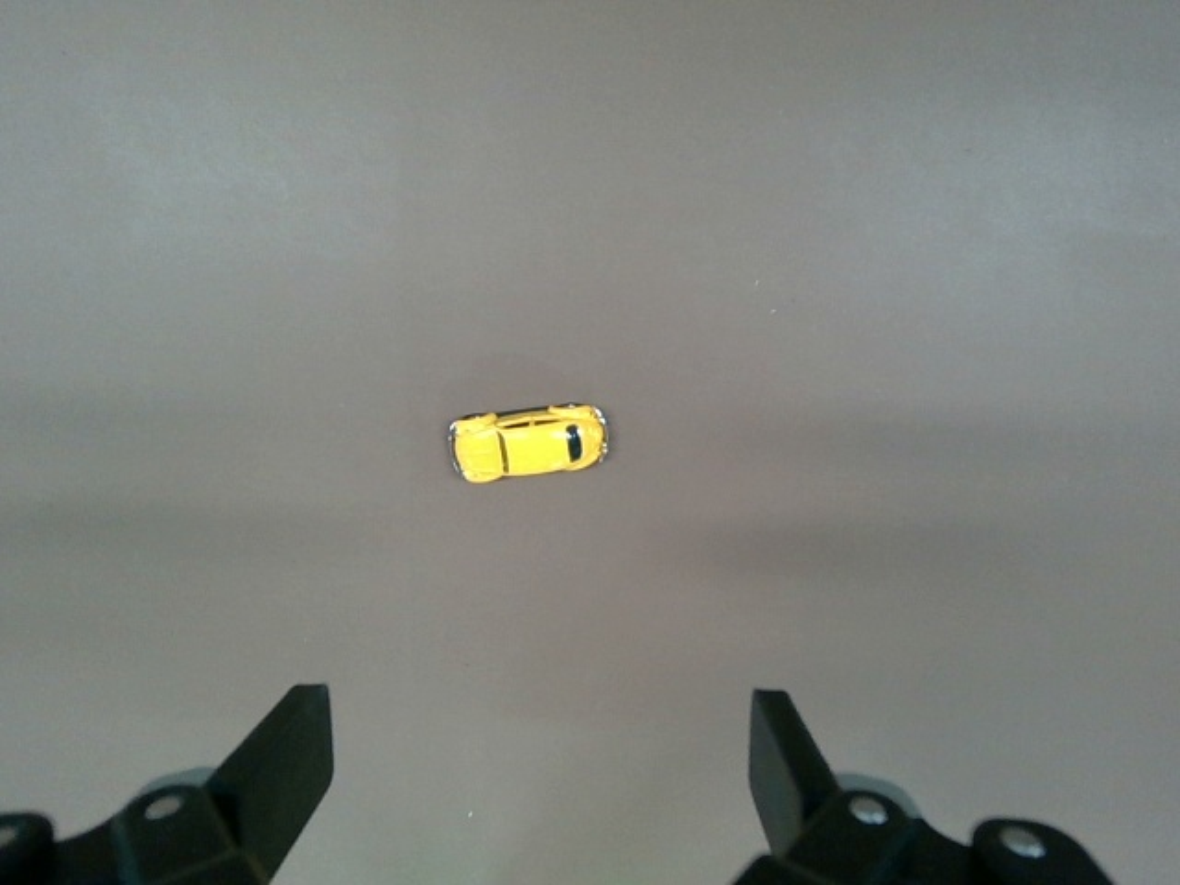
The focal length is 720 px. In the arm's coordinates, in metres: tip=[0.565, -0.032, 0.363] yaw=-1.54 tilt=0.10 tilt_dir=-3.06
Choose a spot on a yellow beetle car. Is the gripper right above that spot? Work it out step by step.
Yellow beetle car: pixel (546, 437)
Where the gripper would land: (571, 426)
Offset right in the image: about -0.017 m
Offset up in the image: about -0.006 m
Image right, in the arm's axes = (cos(yaw), sin(yaw)) = (cos(-1.54), sin(-1.54)) = (0.031, -1.000)
Image up, in the arm's axes = (-sin(yaw), cos(yaw)) = (1.000, 0.031)
Move = offset right * image right + offset up * image up = -0.017 * (0.031, -1.000) + (-0.006) * (1.000, 0.031) = (-0.007, 0.017) m
Target = tip + move = (0.565, -0.032) + (-0.007, 0.017) = (0.558, -0.015) m
Length of the move = sqrt((-0.007)^2 + 0.017^2) = 0.018 m
Lined up (within 0.02 m)? 0.018 < 0.02, so yes
